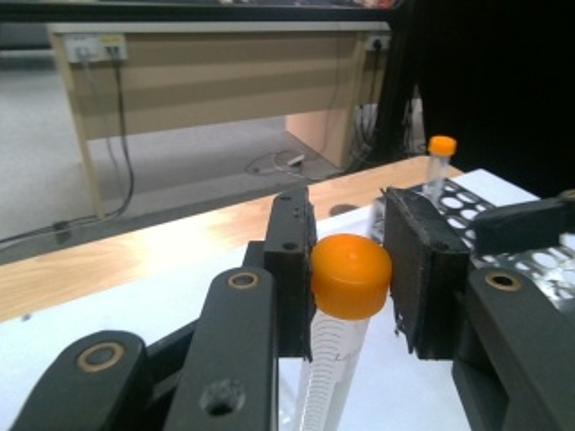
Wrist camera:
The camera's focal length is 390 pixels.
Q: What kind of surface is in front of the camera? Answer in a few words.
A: A wooden tabletop with a white covering
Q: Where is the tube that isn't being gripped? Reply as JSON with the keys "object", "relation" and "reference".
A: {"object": "tube with orange cap", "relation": "in", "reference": "rack with round holes"}
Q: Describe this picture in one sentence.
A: A black robotic gripper holds a clear tube with an orange cap above a white-covered table, with a rack holding another orange-capped tube behind it and a desk in the background.
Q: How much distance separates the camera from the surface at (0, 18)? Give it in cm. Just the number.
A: 77.8
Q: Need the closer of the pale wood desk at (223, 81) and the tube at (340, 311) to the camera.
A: tube
